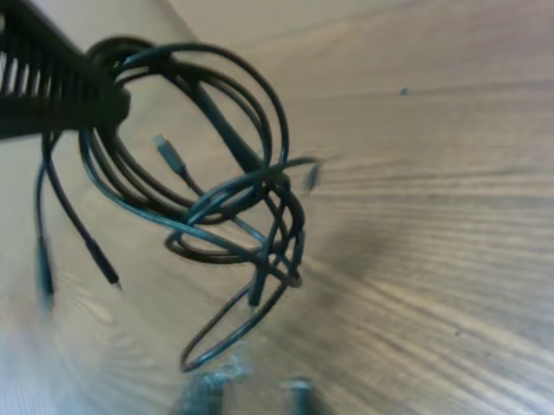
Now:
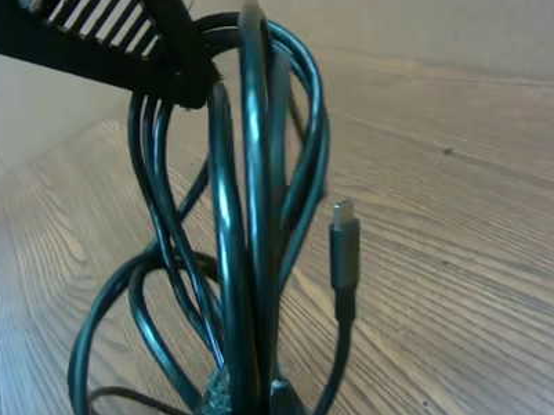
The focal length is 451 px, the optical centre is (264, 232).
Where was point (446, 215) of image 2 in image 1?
[420, 151]
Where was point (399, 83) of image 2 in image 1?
[339, 46]
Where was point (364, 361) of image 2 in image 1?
[391, 317]
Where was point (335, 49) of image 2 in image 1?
[270, 38]
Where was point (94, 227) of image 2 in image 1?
[112, 288]
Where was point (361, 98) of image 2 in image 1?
[308, 75]
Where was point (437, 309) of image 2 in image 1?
[440, 242]
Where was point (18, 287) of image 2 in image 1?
[64, 367]
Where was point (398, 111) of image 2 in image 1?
[346, 72]
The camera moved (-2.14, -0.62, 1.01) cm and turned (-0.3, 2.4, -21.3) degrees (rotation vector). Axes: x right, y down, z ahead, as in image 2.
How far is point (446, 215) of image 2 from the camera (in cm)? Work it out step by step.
Match in image 1: (420, 151)
Lens distortion: small
Corrected for the turn = (420, 151) rotated by (0.3, -2.4, 21.3) degrees = (418, 208)
Disparity in x = 418 - 446 = -28 px
Pixels from centre = 418 - 264 = 154 px
Depth = (focal length * move right - pixels from centre * move ahead) / disparity = (451 * (-2.14) - 154 * 1.01) / (-28) = (-965.14 - 155.54) / (-28) = -1120.68 / (-28) = 40.0 cm
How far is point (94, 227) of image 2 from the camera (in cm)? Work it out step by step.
Match in image 1: (112, 288)
Lens distortion: small
Corrected for the turn = (112, 288) rotated by (0.3, -2.4, 21.3) degrees = (81, 223)
Disparity in x = 81 - 94 = -13 px
Pixels from centre = 81 - 264 = -183 px
Depth = (focal length * move right - pixels from centre * move ahead) / disparity = (451 * (-2.14) - (-183) * 1.01) / (-13) = (-965.14 - (-184.83)) / (-13) = -780.31 / (-13) = 60.0 cm
